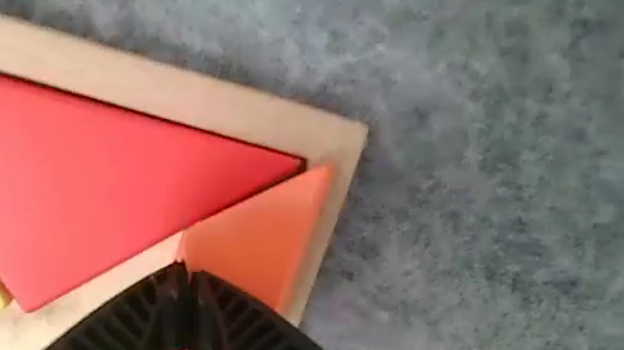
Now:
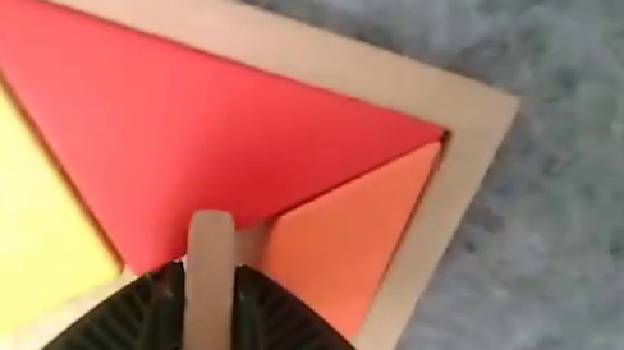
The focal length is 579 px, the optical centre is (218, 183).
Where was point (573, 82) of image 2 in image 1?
[425, 114]
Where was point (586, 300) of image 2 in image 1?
[468, 325]
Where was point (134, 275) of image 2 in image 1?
[21, 306]
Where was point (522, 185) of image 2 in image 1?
[389, 212]
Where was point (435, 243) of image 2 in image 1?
[306, 269]
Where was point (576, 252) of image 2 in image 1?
[450, 276]
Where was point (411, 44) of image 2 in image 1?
[269, 82]
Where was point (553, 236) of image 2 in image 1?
[426, 261]
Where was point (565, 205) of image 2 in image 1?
[433, 230]
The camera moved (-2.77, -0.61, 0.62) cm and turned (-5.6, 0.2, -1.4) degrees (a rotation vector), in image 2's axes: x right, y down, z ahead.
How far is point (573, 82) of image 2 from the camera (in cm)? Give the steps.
Match in image 1: (425, 114)
Lens distortion: small
Without the rotation = (425, 114) rotated by (5.6, -0.2, 1.4) degrees = (428, 61)
Disparity in x = 428 - 573 = -145 px
Pixels from centre = 428 - 218 = 210 px
Depth = (focal length · move right - pixels from centre · move ahead) / disparity = (579 · (-2.77) - 210 · 0.62) / (-145) = (-1603.83 - 130.2) / (-145) = -1734.03 / (-145) = 12.0 cm
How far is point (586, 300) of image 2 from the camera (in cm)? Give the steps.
Match in image 1: (468, 325)
Lens distortion: small
Without the rotation = (468, 325) rotated by (5.6, -0.2, 1.4) degrees = (458, 272)
Disparity in x = 458 - 586 = -128 px
Pixels from centre = 458 - 218 = 240 px
Depth = (focal length · move right - pixels from centre · move ahead) / disparity = (579 · (-2.77) - 240 · 0.62) / (-128) = (-1603.83 - 148.8) / (-128) = -1752.63 / (-128) = 13.7 cm
